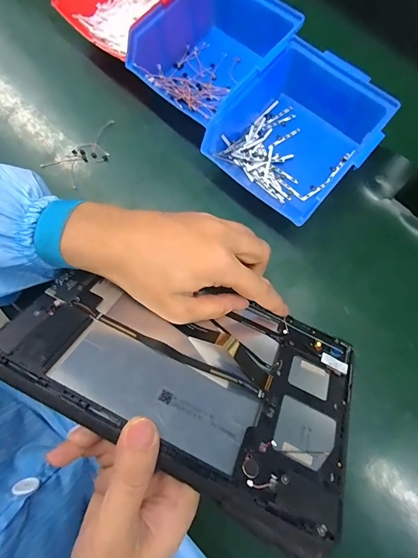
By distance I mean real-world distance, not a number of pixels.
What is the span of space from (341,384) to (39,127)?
1.327 feet

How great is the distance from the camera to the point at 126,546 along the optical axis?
17.9cm

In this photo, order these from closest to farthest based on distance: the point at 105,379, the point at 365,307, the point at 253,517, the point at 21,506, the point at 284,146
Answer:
the point at 253,517, the point at 105,379, the point at 21,506, the point at 365,307, the point at 284,146

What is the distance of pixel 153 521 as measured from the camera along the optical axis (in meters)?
0.194

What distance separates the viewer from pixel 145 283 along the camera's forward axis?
23.7 centimetres

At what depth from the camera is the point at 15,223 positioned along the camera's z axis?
230mm

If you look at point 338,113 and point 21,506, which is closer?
point 21,506

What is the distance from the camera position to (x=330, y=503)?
0.195 metres

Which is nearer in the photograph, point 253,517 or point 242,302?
point 253,517

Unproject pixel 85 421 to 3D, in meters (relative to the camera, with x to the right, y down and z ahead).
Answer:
(-0.077, 0.089, 0.209)

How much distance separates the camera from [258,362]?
254 mm

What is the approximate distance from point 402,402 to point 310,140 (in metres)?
0.269

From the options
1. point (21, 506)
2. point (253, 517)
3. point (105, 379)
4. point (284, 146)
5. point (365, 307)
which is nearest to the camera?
point (253, 517)

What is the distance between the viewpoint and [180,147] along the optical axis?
359mm

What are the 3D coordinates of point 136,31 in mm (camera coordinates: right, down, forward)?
(-71, -240, 322)

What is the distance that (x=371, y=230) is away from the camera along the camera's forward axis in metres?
0.331

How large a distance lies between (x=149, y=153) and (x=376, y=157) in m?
0.236

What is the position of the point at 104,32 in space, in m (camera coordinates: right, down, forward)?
(-0.116, -0.272, 0.367)

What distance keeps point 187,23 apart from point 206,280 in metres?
0.292

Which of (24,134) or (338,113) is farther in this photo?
(24,134)

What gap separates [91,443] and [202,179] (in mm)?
264

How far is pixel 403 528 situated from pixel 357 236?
251mm

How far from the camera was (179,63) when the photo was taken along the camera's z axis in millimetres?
373
